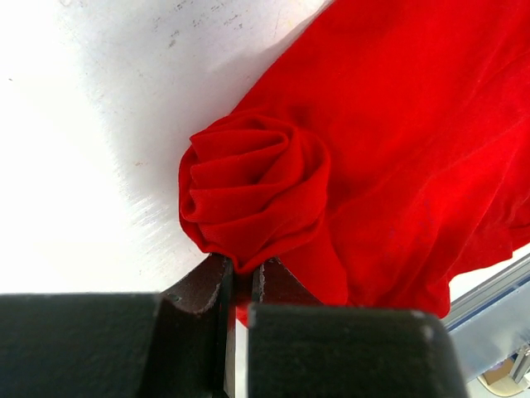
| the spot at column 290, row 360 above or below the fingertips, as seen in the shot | below |
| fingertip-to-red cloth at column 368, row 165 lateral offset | right by 0.057 m |
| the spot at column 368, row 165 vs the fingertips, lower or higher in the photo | higher |
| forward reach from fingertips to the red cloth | 0.033 m |
